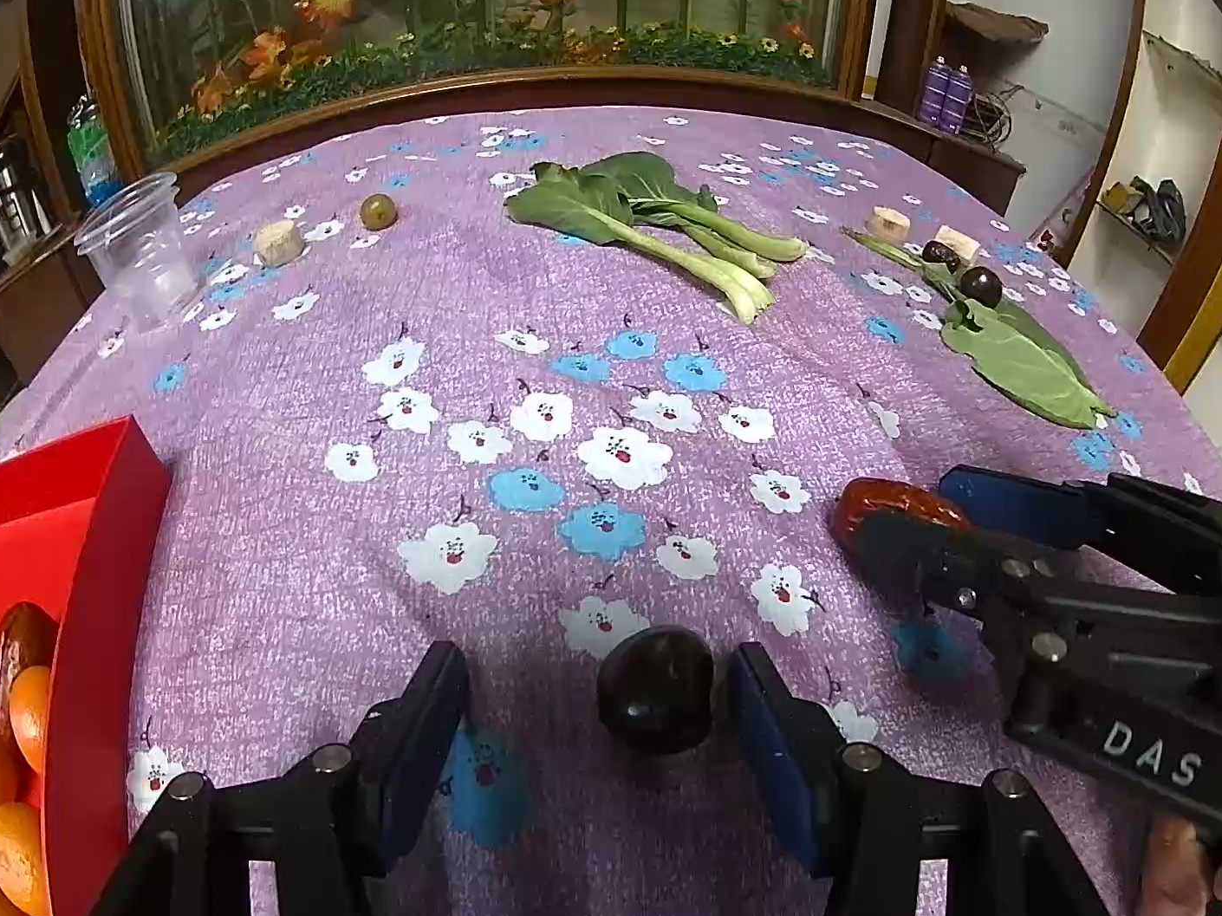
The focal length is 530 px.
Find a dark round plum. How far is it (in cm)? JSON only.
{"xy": [657, 689], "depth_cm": 10.3}
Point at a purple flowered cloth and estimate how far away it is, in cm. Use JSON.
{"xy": [514, 380], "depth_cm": 18.2}
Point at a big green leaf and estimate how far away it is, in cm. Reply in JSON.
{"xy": [1021, 358], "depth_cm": 20.2}
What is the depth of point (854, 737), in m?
0.11
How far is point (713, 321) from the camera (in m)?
0.21
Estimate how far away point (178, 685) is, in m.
0.11
